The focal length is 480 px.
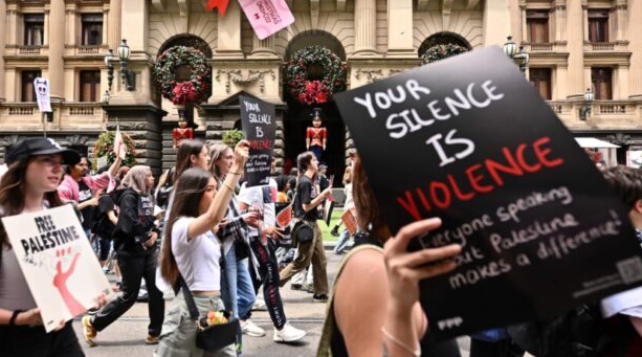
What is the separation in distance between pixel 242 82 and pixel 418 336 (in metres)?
20.1

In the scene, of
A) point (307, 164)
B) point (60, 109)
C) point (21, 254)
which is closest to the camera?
point (21, 254)

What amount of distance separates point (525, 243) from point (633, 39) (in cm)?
3400

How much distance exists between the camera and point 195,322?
300 cm

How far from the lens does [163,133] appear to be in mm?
25964

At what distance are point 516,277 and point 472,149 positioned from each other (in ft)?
1.09

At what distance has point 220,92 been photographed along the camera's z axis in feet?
67.5

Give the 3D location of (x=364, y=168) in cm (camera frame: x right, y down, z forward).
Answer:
(11, -3, 121)

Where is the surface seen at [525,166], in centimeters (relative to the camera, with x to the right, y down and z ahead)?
(50, -3, 119)

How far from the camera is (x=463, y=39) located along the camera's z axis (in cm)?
2188

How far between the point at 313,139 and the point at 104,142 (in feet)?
26.8

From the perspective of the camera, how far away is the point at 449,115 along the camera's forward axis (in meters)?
1.24

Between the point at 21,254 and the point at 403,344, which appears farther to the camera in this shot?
the point at 21,254

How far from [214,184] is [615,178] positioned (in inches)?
94.2

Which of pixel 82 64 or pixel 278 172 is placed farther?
pixel 82 64

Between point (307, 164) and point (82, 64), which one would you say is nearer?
point (307, 164)

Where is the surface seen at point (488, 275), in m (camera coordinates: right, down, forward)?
(0.40, 0.24, 1.16)

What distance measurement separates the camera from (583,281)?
1151 millimetres

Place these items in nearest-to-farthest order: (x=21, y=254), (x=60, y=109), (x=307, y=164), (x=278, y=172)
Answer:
(x=21, y=254)
(x=307, y=164)
(x=278, y=172)
(x=60, y=109)

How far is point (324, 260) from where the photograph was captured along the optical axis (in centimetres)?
715

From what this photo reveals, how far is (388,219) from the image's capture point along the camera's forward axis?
3.81 ft

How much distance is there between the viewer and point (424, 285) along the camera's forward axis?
3.81 feet

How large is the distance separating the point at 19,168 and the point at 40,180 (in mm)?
119
